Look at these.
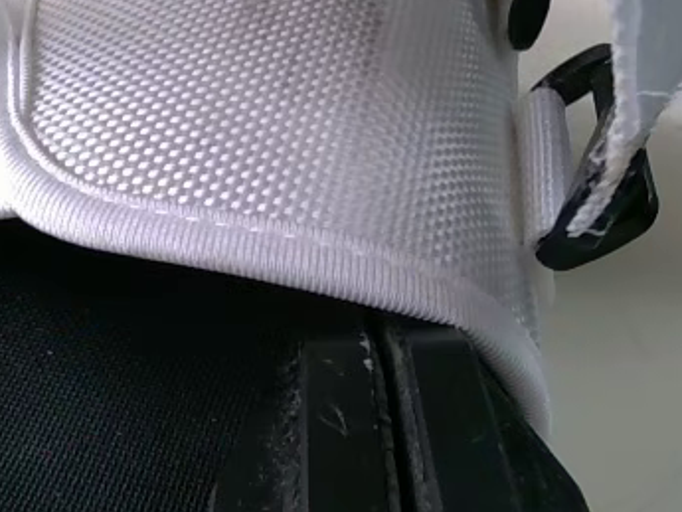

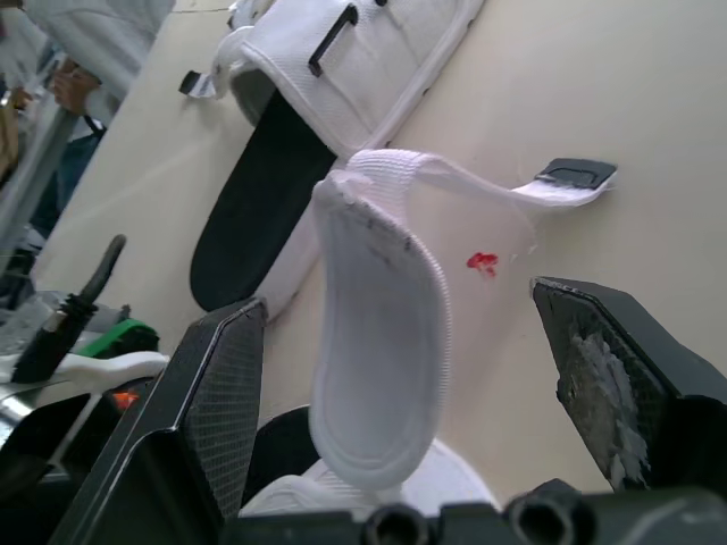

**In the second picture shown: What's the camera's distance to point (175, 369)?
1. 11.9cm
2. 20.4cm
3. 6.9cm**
3. 6.9cm

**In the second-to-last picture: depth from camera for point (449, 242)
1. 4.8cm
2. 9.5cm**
2. 9.5cm

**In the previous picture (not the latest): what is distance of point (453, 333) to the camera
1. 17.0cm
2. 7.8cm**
2. 7.8cm

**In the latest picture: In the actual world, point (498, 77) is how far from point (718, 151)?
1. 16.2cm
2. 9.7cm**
2. 9.7cm

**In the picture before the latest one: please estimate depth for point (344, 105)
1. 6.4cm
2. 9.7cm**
2. 9.7cm

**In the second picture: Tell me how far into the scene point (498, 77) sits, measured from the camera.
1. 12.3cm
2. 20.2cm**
2. 20.2cm

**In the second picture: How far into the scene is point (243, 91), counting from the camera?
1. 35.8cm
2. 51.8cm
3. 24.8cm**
3. 24.8cm

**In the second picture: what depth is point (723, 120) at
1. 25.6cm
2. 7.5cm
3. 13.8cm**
3. 13.8cm

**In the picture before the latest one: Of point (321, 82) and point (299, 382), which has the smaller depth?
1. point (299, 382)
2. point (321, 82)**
1. point (299, 382)

